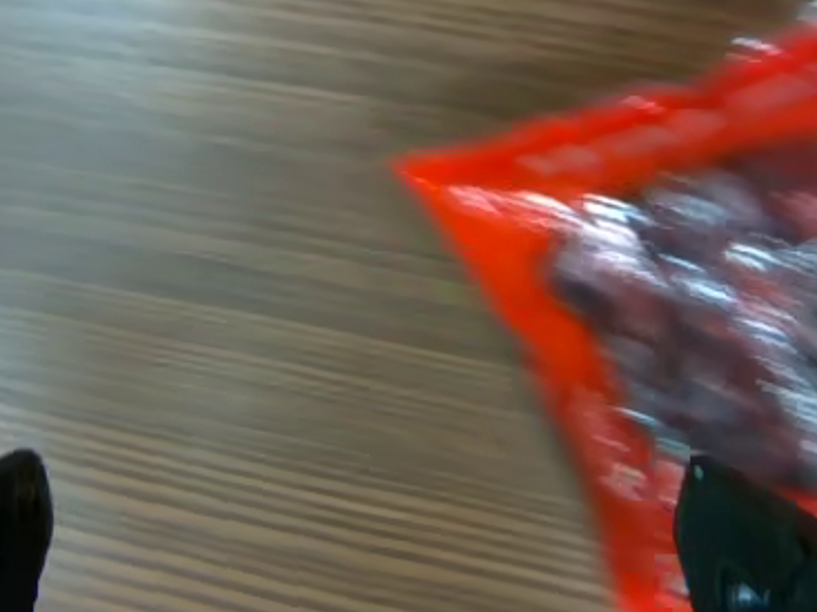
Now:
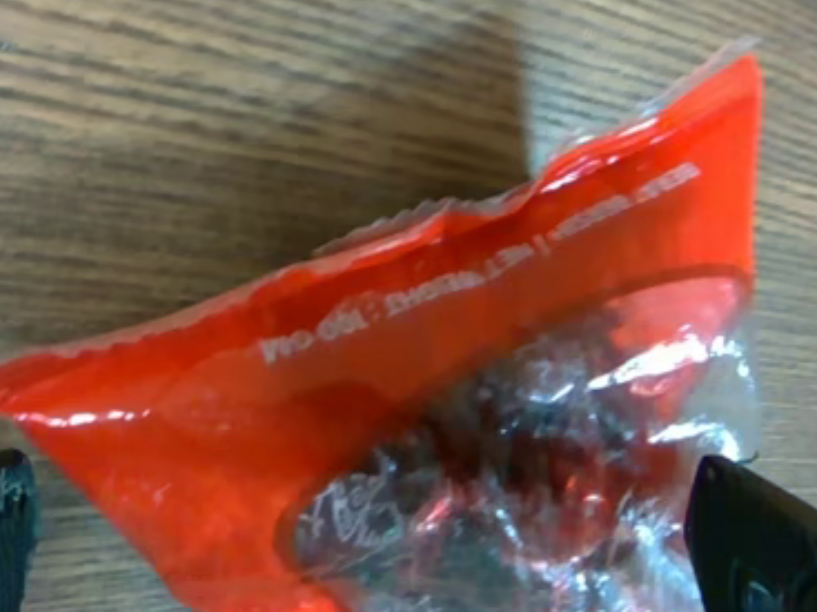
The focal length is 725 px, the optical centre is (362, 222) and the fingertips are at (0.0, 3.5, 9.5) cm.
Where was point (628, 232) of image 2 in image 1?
[812, 101]
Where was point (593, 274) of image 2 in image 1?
[776, 127]
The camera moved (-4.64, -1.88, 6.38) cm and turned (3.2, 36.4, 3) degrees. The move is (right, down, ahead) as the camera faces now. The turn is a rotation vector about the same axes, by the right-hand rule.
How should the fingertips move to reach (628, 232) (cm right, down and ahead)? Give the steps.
Match in image 1: (812, 101)
Lens distortion: small
Without the rotation = (812, 101) rotated by (-3.2, -36.4, -3) degrees = (298, 149)
Parallax in x = 298 - 628 = -330 px
Pixels from centre = 298 - 362 = -64 px
Depth = (focal length * move right - pixels from centre * move ahead) / parallax = (725 * (-4.64) - (-64) * 6.38) / (-330) = (-3364 - (-408.32)) / (-330) = -2955.68 / (-330) = 9.0 cm
Right of the camera = (x - centre x) * depth / focal length = (628 - 362) * 9.0 / 725 = 3.3 cm
Down from the camera = (y - centre y) * depth / focal length = (232 - 222) * 9.0 / 725 = 0.1 cm
From the fingertips = (right, down, depth) - fingertips = (3.3, 0.1, 9.0) - (0.0, 3.5, 9.5) = (3.3, -3.4, -0.5) cm
Would closing now pinch that exact spot? no
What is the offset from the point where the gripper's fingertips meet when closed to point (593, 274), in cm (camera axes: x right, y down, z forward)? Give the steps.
Match in image 1: (776, 127)
Lens distortion: small
Without the rotation = (776, 127) rotated by (-3.2, -36.4, -3) degrees = (273, 171)
Parallax in x = 273 - 593 = -320 px
Pixels from centre = 273 - 362 = -89 px
Depth = (focal length * move right - pixels from centre * move ahead) / parallax = (725 * (-4.64) - (-89) * 6.38) / (-320) = (-3364 - (-567.82)) / (-320) = -2796.18 / (-320) = 8.7 cm
Right of the camera = (x - centre x) * depth / focal length = (593 - 362) * 8.7 / 725 = 2.8 cm
Down from the camera = (y - centre y) * depth / focal length = (274 - 222) * 8.7 / 725 = 0.6 cm
From the fingertips = (right, down, depth) - fingertips = (2.8, 0.6, 8.7) - (0.0, 3.5, 9.5) = (2.8, -2.9, -0.8) cm
Would closing now pinch that exact spot? no
